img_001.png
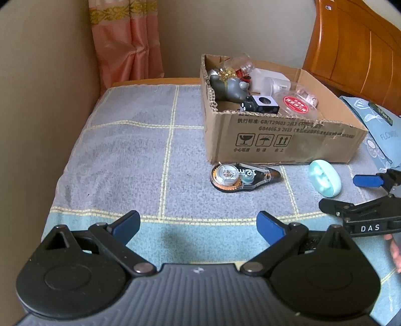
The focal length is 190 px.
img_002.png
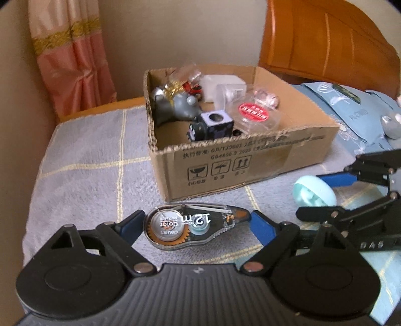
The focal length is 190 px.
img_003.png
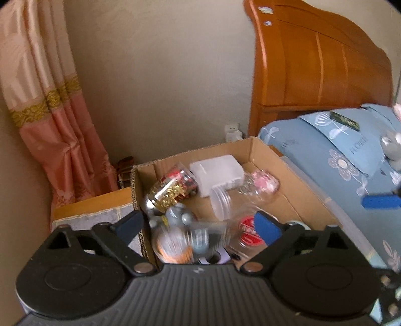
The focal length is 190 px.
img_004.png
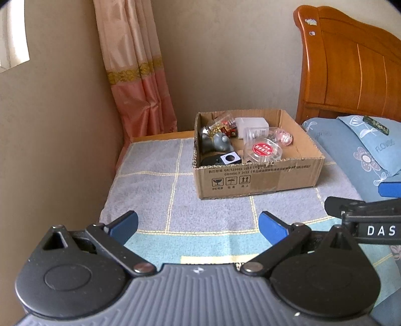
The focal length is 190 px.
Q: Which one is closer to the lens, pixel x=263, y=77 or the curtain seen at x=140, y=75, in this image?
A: the curtain seen at x=140, y=75
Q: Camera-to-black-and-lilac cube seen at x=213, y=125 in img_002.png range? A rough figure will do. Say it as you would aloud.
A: twenty centimetres
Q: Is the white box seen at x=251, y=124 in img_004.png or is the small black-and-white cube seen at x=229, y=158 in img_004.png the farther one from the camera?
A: the white box
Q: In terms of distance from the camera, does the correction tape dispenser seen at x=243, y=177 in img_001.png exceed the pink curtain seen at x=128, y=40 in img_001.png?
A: nope
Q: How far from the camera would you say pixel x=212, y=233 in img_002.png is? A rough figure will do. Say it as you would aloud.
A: fourteen centimetres
